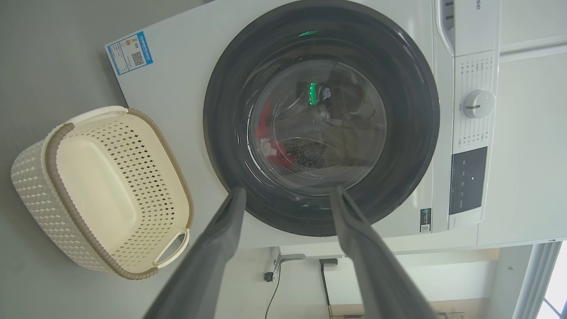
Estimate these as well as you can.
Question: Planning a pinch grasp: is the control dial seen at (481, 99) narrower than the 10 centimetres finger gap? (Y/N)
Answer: Y.

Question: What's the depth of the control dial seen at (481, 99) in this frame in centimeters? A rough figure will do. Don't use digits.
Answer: Thirty-seven centimetres.

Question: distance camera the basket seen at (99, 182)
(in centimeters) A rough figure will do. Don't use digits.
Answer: Forty-two centimetres.

